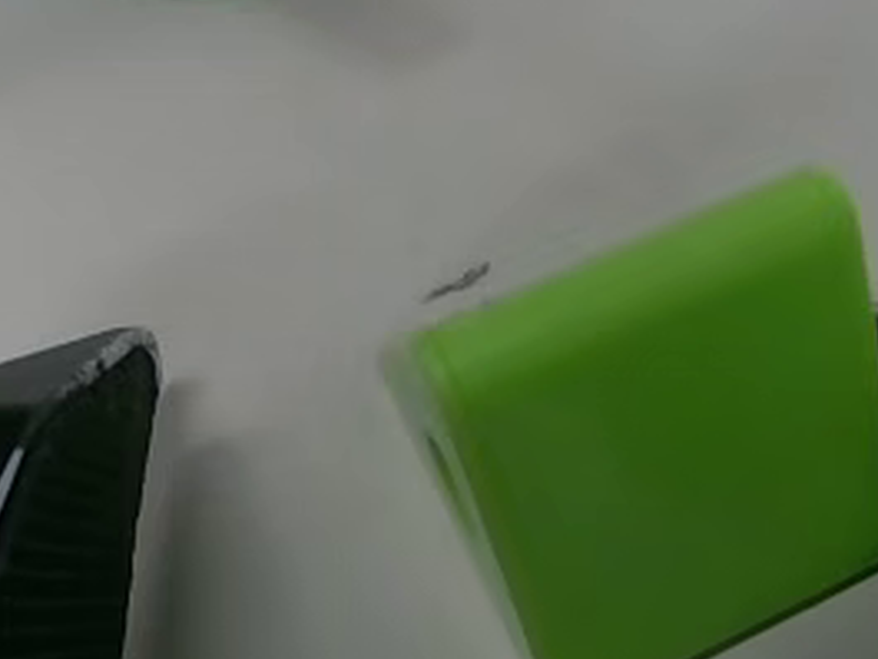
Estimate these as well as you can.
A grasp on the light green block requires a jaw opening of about 3.0 cm.
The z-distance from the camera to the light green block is 8.3 cm.
